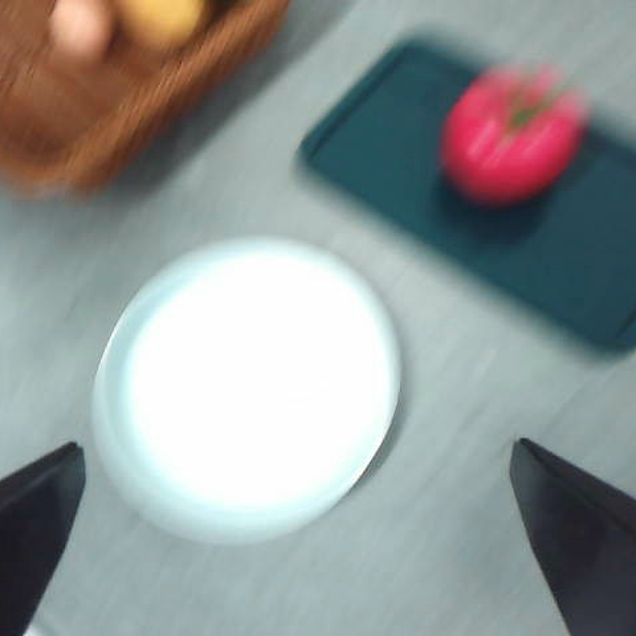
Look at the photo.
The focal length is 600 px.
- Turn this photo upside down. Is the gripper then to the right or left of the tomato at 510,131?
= right
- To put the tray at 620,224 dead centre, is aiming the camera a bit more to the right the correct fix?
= yes
